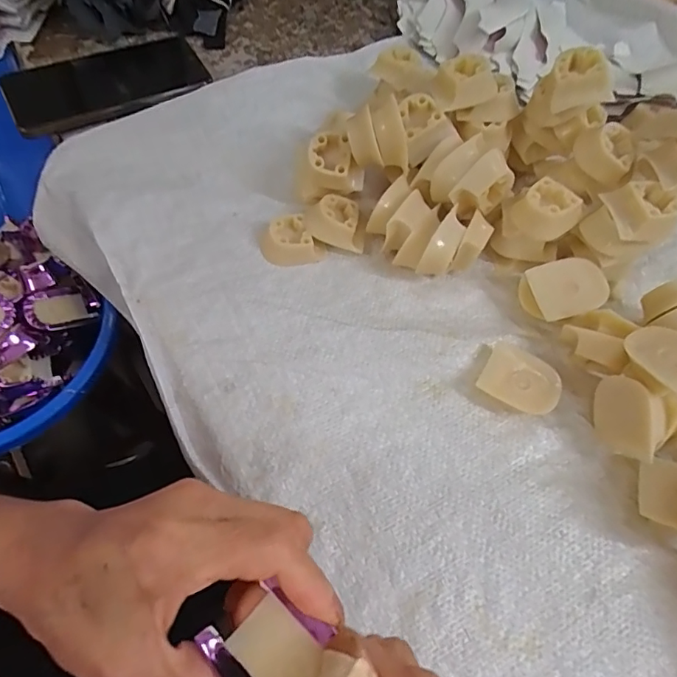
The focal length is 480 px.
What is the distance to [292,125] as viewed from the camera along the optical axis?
41.1 cm

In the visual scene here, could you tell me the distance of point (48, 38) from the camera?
45.1 centimetres

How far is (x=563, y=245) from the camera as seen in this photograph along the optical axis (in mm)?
352

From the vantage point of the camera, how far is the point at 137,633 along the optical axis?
0.169 metres

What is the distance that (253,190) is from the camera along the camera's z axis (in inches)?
15.27

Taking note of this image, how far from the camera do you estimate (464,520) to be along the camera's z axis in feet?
0.902

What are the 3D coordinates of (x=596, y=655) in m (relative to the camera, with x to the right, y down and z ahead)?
(0.133, 0.163, 0.247)

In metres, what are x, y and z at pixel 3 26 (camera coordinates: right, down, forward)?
(-0.309, -0.288, 0.442)

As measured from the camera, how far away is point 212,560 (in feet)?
0.542

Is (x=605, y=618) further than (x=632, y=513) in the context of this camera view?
No

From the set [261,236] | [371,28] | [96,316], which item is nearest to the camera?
[261,236]

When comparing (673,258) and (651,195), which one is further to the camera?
(673,258)

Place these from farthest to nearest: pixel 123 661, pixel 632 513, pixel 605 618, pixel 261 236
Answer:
pixel 261 236, pixel 632 513, pixel 605 618, pixel 123 661

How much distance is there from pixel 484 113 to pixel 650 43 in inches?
11.11

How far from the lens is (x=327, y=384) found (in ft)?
1.006

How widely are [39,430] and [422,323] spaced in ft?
1.021

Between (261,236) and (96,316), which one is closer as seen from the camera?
(261,236)

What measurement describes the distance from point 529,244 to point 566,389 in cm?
10.3

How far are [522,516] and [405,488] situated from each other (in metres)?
0.069

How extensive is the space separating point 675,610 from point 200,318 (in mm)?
323

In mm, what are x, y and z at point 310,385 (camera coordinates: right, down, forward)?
(-18, 30, 306)

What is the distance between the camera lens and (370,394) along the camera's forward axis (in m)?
0.307

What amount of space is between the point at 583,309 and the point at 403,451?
0.150 meters
